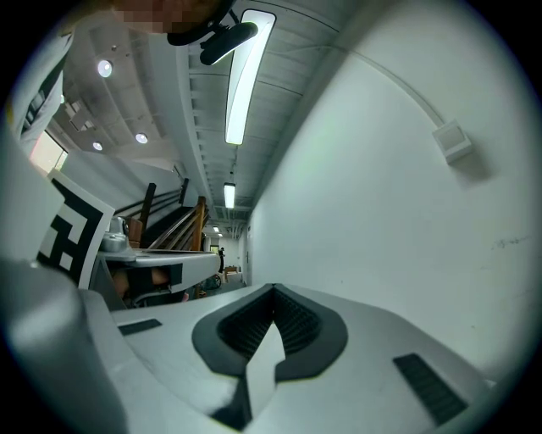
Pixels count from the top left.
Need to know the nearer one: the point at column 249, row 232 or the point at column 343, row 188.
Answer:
the point at column 343, row 188
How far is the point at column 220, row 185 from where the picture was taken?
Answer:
2.8 metres
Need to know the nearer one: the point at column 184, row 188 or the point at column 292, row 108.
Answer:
the point at column 292, row 108
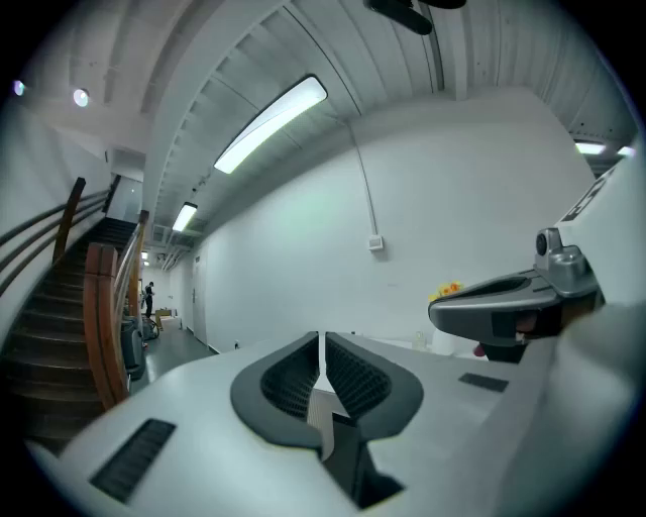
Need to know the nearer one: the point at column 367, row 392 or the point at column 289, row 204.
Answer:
the point at column 367, row 392
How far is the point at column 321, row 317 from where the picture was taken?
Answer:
1.1 metres
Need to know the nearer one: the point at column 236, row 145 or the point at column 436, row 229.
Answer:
the point at column 436, row 229
